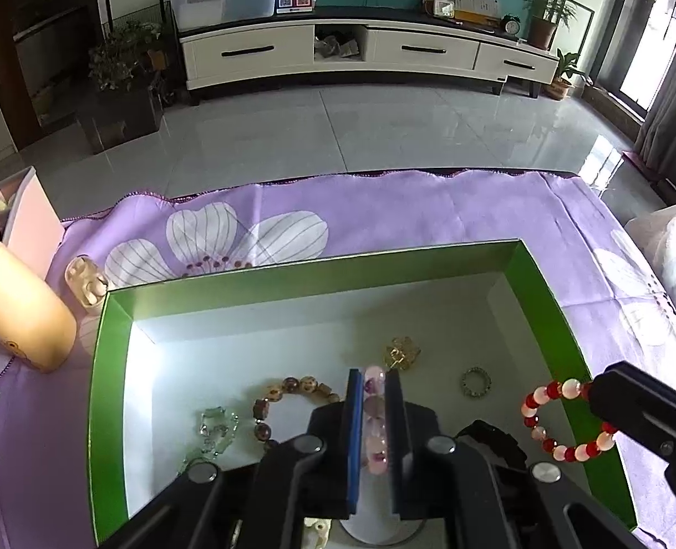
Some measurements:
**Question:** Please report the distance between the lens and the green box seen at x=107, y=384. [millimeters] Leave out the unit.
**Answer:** 156

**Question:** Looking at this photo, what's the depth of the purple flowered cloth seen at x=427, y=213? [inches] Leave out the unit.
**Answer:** 12.8

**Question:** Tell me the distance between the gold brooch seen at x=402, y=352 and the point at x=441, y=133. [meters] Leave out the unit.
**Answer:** 1.289

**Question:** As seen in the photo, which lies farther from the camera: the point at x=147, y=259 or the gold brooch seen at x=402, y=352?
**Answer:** point at x=147, y=259

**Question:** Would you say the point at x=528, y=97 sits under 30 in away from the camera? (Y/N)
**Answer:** N

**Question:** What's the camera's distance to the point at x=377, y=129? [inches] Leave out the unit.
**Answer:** 49.9

